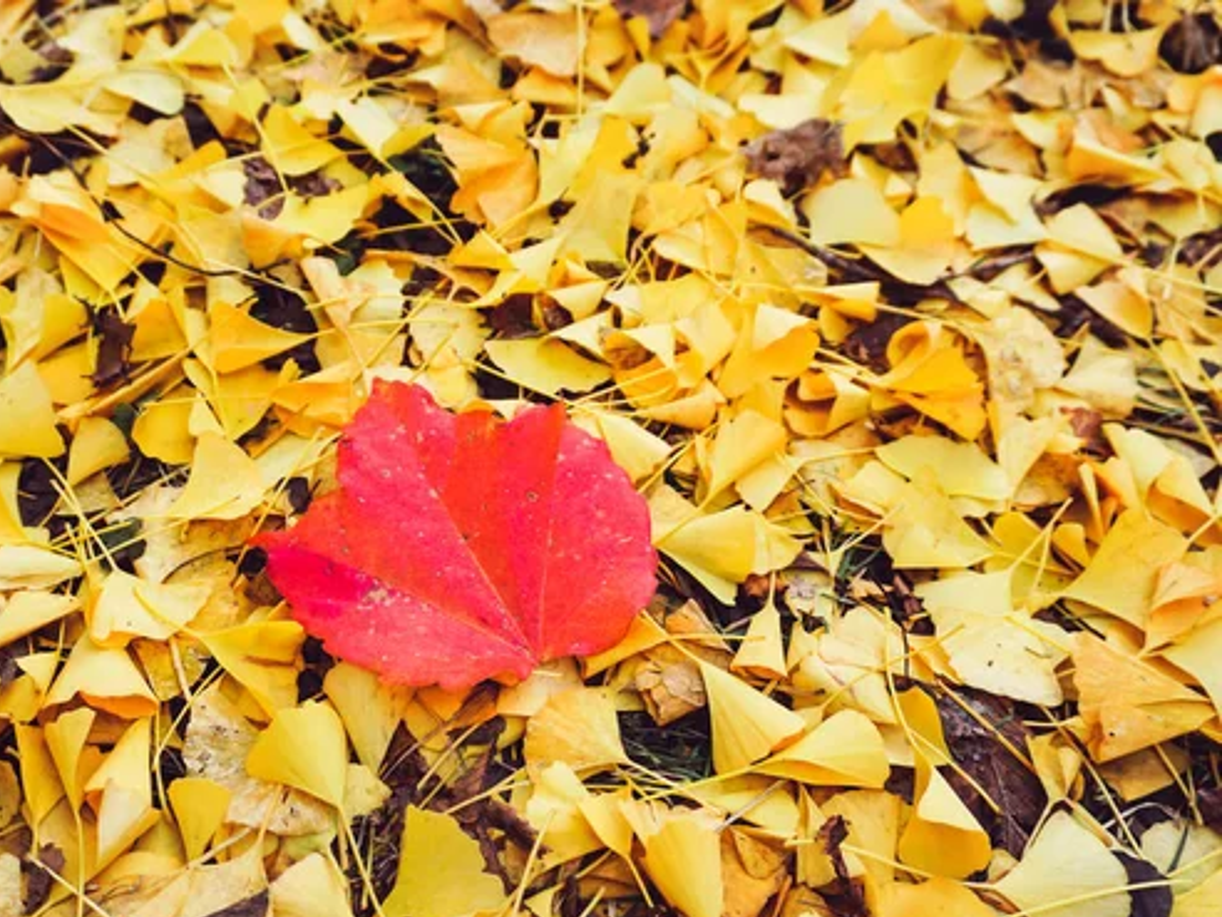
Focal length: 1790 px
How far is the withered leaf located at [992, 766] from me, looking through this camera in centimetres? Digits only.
59.3
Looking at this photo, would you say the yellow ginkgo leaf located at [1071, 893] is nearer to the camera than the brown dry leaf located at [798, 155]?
Yep.
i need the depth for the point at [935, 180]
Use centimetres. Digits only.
72.3
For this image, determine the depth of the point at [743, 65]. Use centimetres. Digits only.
76.9
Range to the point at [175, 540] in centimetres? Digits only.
62.1
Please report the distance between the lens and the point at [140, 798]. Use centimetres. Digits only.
56.3
